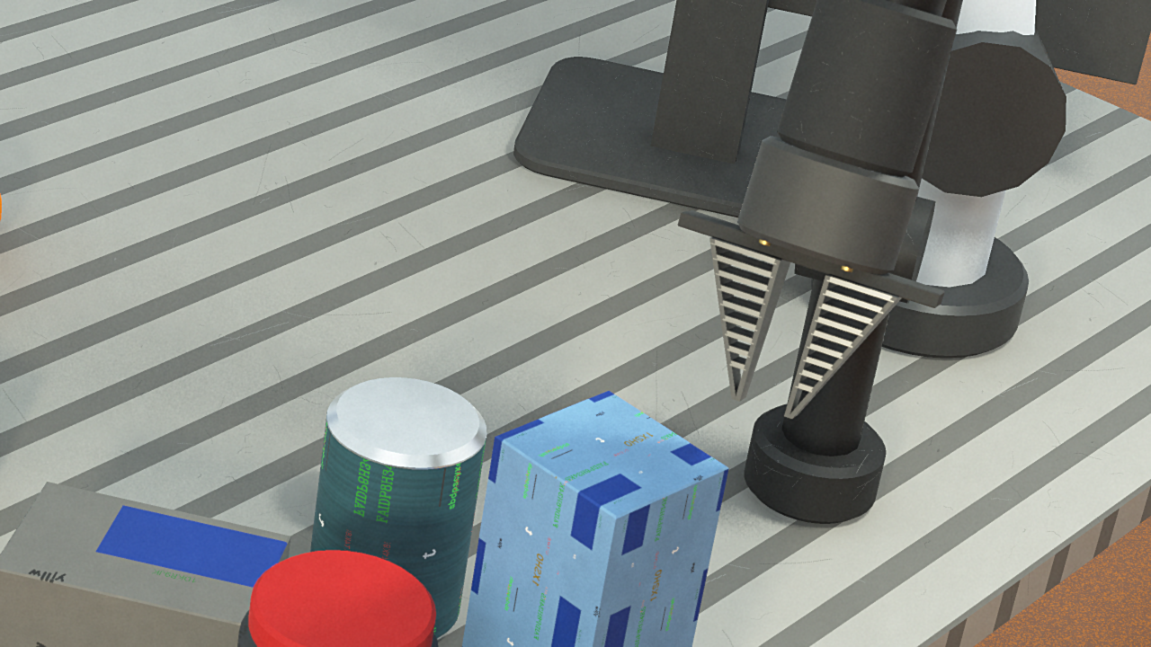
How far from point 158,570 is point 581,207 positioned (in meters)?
0.575

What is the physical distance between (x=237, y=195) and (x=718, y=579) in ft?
1.435

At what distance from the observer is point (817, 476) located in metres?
1.464

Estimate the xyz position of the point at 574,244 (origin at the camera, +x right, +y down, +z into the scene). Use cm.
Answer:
(-0.1, -4.7, 170.8)

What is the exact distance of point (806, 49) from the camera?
1124mm

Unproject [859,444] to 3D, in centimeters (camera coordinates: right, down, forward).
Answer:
(14.8, 6.3, 149.0)

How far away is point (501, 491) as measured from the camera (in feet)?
3.770

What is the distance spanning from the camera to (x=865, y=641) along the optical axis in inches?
55.05

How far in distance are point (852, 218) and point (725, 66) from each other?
679mm

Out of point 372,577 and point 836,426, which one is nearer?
point 372,577

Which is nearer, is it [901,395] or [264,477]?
[264,477]

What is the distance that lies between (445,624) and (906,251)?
11.52 inches

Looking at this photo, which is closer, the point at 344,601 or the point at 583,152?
the point at 344,601

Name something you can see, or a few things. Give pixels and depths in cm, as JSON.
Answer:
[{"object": "can", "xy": [403, 483], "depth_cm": 128.3}]

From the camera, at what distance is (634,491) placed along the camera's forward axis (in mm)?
1122

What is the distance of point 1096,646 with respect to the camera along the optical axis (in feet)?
10.140

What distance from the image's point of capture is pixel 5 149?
1707 mm

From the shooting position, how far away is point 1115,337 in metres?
1.707
